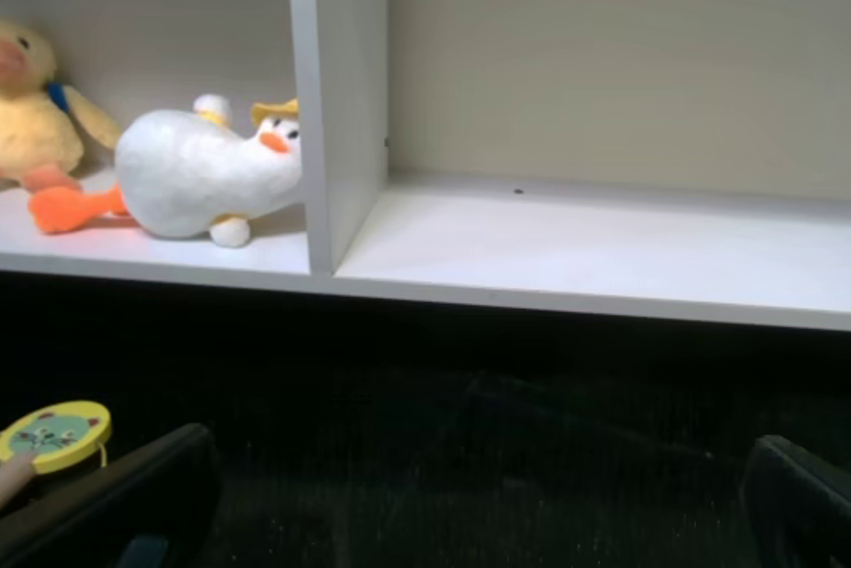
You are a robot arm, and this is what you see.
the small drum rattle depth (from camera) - 29 cm.
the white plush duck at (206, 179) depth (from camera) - 31 cm.
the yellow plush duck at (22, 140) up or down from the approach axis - Down.
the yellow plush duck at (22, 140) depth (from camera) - 38 cm.
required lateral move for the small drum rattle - Left.
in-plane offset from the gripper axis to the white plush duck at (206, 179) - 16 cm left; 3 cm down.
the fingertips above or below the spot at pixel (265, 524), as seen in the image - Above.
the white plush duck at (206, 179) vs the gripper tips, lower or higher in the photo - Higher.
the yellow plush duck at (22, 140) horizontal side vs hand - Left.
